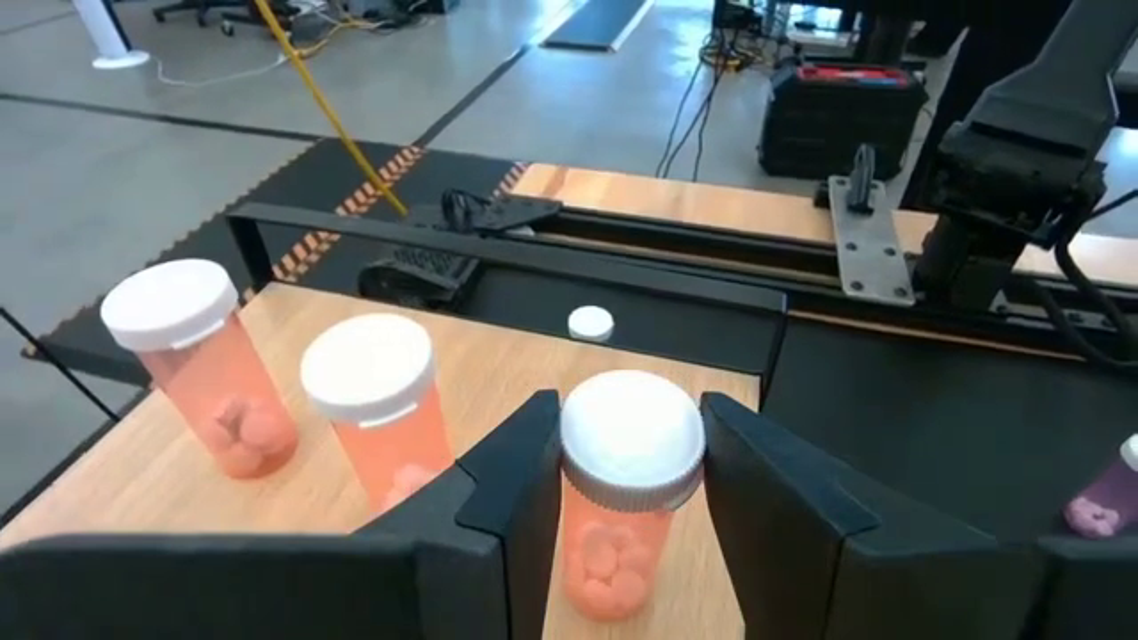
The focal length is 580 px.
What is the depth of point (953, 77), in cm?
75.3
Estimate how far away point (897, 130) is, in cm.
213.5
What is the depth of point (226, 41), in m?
3.629
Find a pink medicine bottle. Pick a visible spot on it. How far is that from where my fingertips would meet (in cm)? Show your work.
Where the fingertips would meet: at (627, 426), depth ≈ 11.0 cm
Pink medicine bottle: at (368, 358), depth ≈ 12.2 cm
Ahead = object depth − fingertip depth = 12.2 − 11.0 = 1.2 cm
Right of the fingertips ≈ -5.3 cm
Down from the fingertips ≈ -1.2 cm
Straight-line distance = √(ahead² + right² + down²) = √(1.2² + (-5.3)² + (-1.2)²) = 5.6 cm
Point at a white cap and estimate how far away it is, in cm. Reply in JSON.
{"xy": [171, 303], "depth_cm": 13.2}
